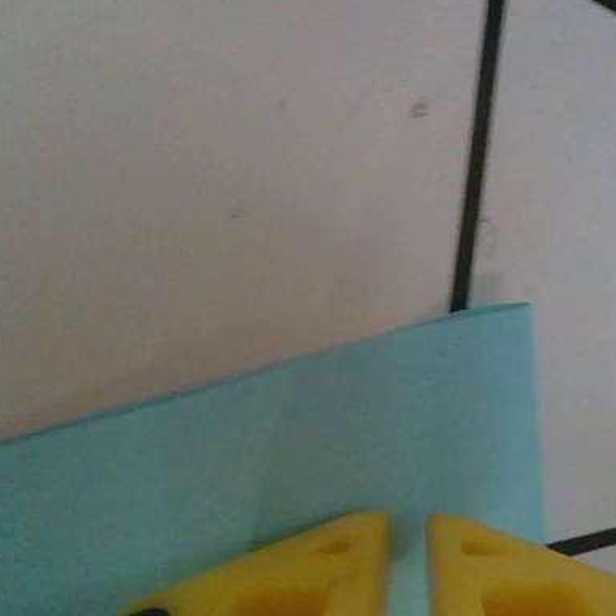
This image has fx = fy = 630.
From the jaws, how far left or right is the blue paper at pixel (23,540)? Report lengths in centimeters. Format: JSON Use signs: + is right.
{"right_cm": -4.1}

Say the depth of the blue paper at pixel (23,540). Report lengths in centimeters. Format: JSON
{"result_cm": 6.6}

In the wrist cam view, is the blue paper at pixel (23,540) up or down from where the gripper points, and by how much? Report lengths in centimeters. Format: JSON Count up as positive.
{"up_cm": 2.1}

